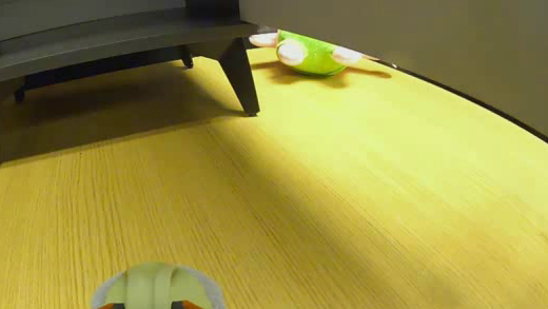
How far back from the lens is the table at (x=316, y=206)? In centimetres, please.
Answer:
~28.3cm.
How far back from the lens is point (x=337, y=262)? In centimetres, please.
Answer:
~23.1cm.
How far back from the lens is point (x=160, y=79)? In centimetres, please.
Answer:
~55.4cm.
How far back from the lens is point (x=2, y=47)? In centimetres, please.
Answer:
~32.1cm.
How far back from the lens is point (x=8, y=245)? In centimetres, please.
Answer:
~19.9cm.
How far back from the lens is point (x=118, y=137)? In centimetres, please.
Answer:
~36.7cm.
